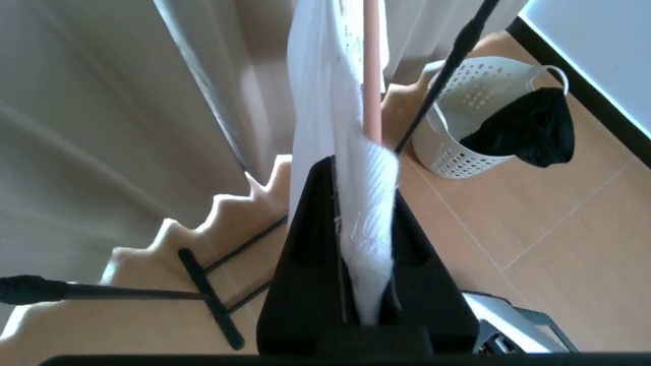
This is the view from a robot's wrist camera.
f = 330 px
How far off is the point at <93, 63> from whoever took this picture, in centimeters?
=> ~50.5cm.
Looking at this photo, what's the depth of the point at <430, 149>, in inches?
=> ~46.6in.
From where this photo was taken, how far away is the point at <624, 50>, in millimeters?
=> ~1244mm.
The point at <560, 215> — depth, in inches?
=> ~51.2in.
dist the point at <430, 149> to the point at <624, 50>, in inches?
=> ~33.4in.
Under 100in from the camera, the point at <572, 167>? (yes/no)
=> Yes.
